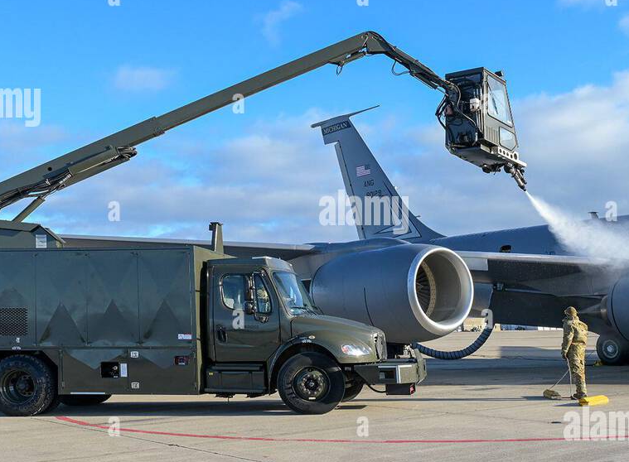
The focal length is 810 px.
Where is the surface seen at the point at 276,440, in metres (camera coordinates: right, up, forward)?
(-0.40, -2.22, 8.55)

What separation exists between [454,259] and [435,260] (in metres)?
0.39

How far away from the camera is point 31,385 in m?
11.3

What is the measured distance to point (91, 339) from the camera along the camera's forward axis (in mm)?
11038

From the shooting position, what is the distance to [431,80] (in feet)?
44.2

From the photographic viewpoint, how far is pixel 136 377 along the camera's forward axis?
10838 millimetres

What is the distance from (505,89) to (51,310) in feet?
25.4

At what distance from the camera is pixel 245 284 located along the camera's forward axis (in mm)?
10929

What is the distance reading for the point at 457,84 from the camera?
12665 millimetres

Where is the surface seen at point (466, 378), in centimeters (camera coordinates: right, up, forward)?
(316, -306, 1653)

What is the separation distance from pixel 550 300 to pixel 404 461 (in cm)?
1191

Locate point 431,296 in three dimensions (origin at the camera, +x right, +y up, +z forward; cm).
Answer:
(203, -114, 1394)

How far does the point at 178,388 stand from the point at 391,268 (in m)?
4.00

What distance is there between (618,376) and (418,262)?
5.86 metres

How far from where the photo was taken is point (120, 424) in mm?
10323

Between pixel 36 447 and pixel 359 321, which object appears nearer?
pixel 36 447

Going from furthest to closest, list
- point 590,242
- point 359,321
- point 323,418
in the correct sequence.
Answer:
point 590,242 > point 359,321 > point 323,418

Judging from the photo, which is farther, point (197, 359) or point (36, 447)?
point (197, 359)

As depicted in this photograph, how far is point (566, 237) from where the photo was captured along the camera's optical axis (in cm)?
1954

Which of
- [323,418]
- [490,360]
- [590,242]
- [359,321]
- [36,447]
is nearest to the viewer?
[36,447]

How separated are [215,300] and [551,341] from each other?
32.7 meters

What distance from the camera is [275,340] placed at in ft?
35.2

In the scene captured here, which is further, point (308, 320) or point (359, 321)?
point (359, 321)
